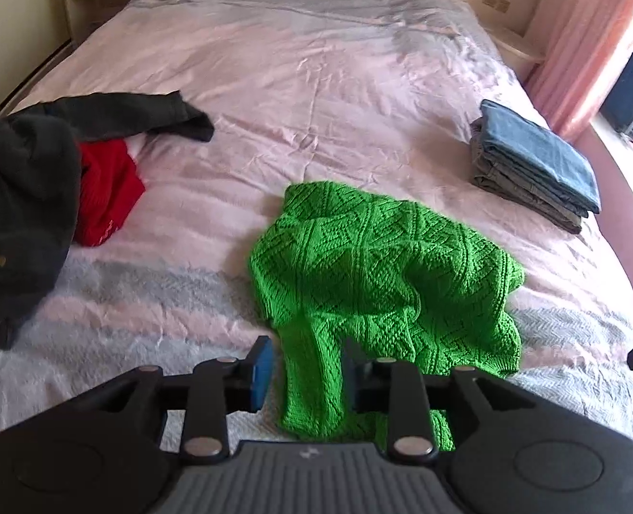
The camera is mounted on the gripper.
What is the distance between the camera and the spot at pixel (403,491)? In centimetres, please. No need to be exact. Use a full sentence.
The estimated depth of the spot at pixel (403,491) from the camera is 5 cm.
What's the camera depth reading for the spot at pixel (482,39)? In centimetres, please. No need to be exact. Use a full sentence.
From the lens, the spot at pixel (482,39) is about 112 cm away.
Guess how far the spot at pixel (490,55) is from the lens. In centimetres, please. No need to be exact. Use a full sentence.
The scene depth at the spot at pixel (490,55) is 107 cm.
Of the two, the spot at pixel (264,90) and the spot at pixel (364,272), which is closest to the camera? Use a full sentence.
Between the spot at pixel (364,272) and the spot at pixel (264,90), the nearer to the camera turns out to be the spot at pixel (364,272).
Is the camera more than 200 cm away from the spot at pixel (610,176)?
no
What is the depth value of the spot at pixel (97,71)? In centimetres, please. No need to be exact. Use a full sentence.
The distance from the camera to the spot at pixel (97,71) comes out to 67 cm.
